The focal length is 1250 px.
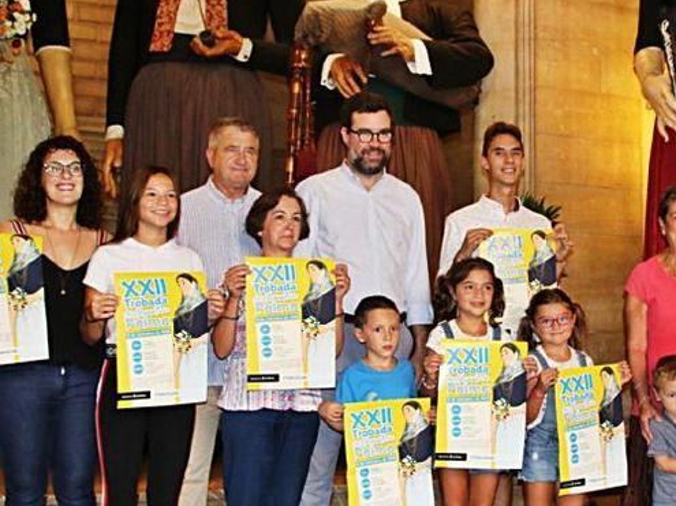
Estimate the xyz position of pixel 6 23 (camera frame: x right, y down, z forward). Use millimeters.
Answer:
(-1567, -1086, 6019)

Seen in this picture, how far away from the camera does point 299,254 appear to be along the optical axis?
4.76 m

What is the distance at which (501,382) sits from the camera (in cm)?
418

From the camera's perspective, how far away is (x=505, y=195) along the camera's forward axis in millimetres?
5134

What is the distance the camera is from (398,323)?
4.40 metres

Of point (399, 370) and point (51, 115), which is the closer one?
point (399, 370)

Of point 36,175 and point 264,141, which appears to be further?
point 264,141

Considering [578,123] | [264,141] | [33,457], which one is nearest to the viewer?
[33,457]

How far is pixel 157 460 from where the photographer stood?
4257 millimetres

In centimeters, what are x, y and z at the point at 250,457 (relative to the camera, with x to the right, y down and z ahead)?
(-30, 70, 430)

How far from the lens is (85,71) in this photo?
982cm

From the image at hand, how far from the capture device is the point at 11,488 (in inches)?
163

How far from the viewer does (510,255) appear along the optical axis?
475 cm

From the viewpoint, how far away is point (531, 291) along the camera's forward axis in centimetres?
479

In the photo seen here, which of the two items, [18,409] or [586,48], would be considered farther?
[586,48]

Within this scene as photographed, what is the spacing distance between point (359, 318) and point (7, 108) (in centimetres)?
299

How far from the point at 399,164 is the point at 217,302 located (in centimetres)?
198

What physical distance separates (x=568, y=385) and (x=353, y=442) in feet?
2.56

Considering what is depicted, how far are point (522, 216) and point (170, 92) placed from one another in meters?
1.80

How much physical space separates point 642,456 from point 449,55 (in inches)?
86.8

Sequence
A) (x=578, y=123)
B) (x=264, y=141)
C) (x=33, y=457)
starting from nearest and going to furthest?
(x=33, y=457), (x=264, y=141), (x=578, y=123)

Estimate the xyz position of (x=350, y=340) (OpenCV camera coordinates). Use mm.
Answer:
(48, 342, 4878)

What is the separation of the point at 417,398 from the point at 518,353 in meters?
0.38
